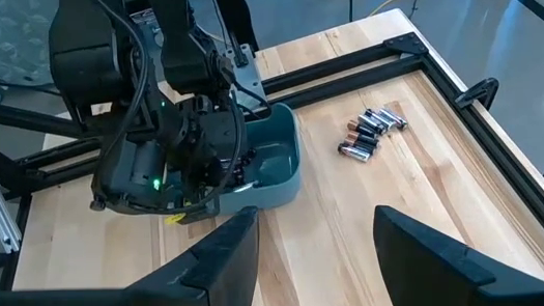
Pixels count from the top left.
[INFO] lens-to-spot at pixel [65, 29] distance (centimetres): 29
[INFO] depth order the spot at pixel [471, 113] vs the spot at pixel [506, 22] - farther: spot at pixel [506, 22]
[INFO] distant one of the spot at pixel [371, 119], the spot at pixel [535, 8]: spot at pixel [535, 8]
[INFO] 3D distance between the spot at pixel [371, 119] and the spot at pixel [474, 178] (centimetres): 17
